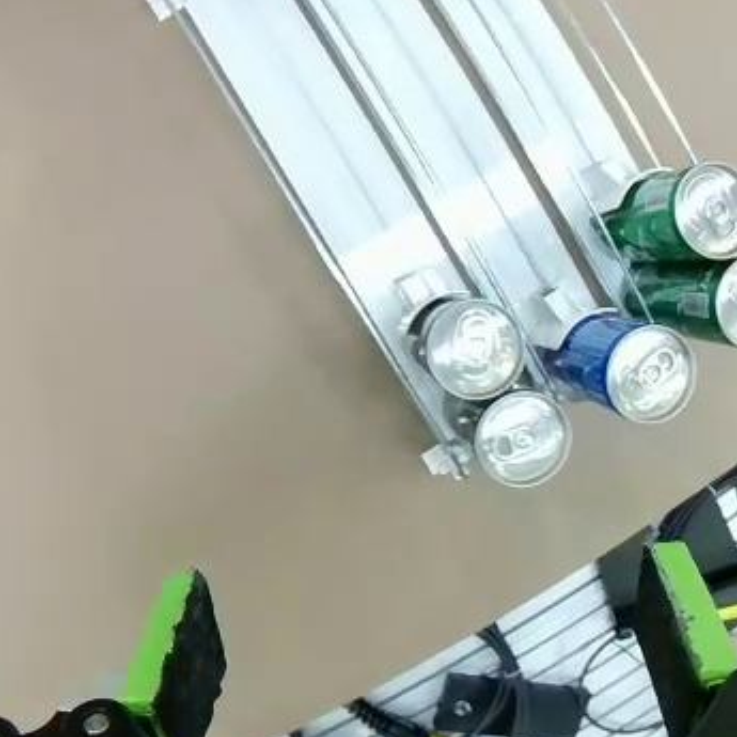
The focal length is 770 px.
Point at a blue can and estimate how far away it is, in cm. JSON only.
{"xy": [631, 366], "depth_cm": 38.4}
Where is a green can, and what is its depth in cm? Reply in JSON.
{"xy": [735, 302], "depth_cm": 38.3}
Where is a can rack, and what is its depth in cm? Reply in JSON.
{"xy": [417, 103], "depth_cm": 48.7}
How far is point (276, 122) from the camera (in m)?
0.481
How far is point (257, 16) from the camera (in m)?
0.469
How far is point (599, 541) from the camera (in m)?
0.550
